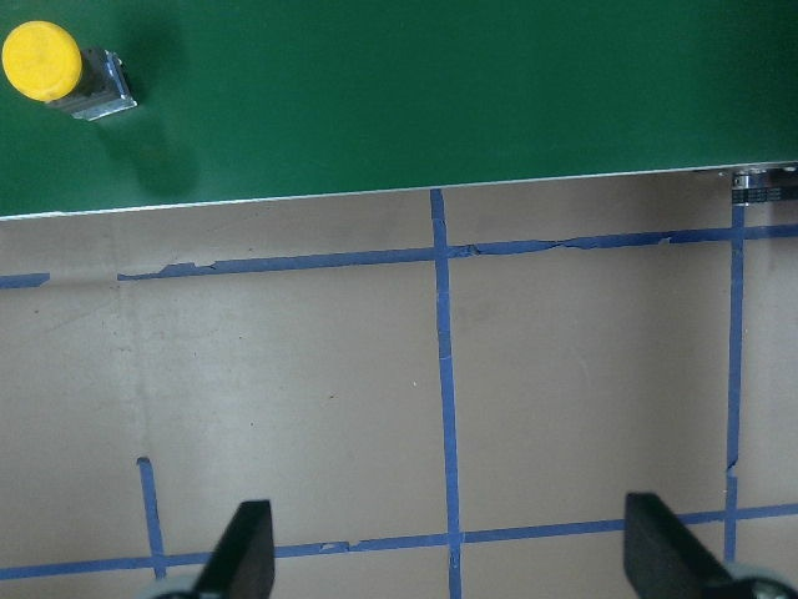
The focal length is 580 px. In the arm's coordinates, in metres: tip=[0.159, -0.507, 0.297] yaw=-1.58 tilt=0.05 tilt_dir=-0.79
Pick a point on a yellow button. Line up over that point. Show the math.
Yellow button: pixel (43, 63)
Spot straight below the gripper: (403, 344)
Error right in the image ≈ -0.188 m
Error up in the image ≈ 0.173 m
Image right, in the arm's axes = (cos(yaw), sin(yaw)) = (cos(-1.58), sin(-1.58)) = (-0.009, -1.000)
Image up, in the arm's axes = (-sin(yaw), cos(yaw)) = (1.000, -0.009)
Move = error right * image right + error up * image up = -0.188 * (-0.009, -1.000) + 0.173 * (1.000, -0.009) = (0.175, 0.186) m
New position = tip + move = (0.159, -0.507) + (0.175, 0.186) = (0.334, -0.321) m
Length of the move = sqrt(0.175^2 + 0.186^2) = 0.255 m
Lined up already (within 0.02 m)? 0.255 >= 0.02, so no
